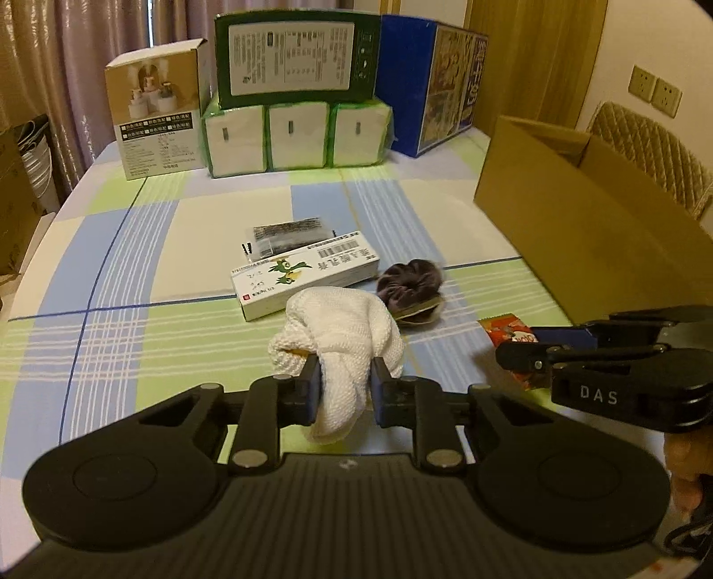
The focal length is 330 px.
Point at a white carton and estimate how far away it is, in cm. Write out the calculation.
Pixel: (303, 276)
Edge pixels: (237, 297), (373, 249)
Apparent span = √((373 - 237)² + (297 - 249)²) = 144 px
Physical span ≈ 12.6 cm
Depth = focal length · physical span / apparent span = 330 · 12.6 / 144 = 28.9 cm
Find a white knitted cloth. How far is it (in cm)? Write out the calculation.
Pixel: (343, 330)
Edge pixels: (304, 289), (365, 408)
Apparent span = √((365 - 304)² + (408 - 289)²) = 134 px
Physical span ≈ 6.5 cm
Depth = focal length · physical span / apparent span = 330 · 6.5 / 134 = 16.0 cm
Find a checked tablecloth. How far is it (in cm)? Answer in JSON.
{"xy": [133, 267], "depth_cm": 29.5}
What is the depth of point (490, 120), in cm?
71.5
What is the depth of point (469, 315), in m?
0.292
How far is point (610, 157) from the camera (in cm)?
35.9
